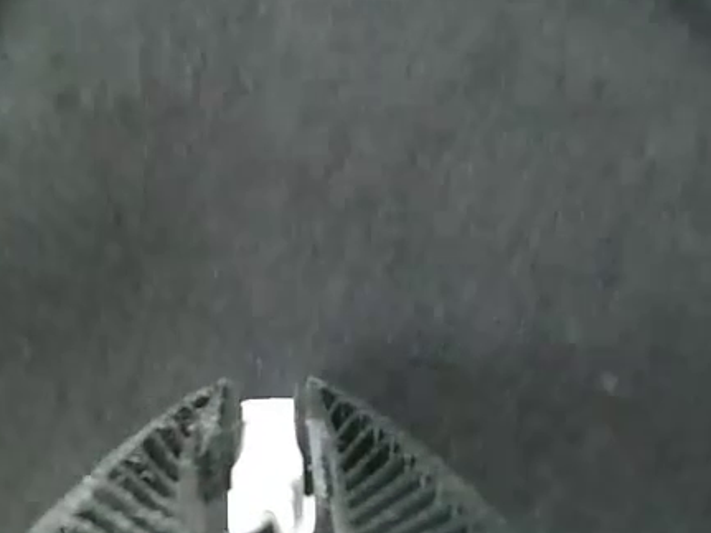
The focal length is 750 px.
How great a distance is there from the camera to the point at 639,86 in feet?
0.50

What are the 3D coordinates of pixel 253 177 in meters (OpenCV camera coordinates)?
(-0.021, -0.018, 0.152)

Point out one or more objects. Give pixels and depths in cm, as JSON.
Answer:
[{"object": "small white plug", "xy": [269, 474], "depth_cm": 11.6}]

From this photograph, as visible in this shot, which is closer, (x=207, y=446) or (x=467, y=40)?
(x=207, y=446)

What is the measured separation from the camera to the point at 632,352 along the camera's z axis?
154mm

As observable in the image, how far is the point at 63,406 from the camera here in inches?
6.10

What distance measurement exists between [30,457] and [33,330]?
0.03m

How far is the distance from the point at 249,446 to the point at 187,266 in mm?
48

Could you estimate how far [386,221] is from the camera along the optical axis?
15.3 centimetres

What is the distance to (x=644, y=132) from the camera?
0.15 metres

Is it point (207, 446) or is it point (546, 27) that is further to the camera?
point (546, 27)

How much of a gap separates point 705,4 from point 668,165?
31mm

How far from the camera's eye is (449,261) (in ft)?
0.50

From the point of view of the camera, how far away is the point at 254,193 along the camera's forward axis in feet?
0.50

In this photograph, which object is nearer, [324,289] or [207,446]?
[207,446]

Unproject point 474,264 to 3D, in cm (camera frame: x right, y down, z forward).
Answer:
(2.4, 0.0, 15.3)

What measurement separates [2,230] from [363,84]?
0.261 ft

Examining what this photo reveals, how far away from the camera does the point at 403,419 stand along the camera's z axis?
15.5 centimetres
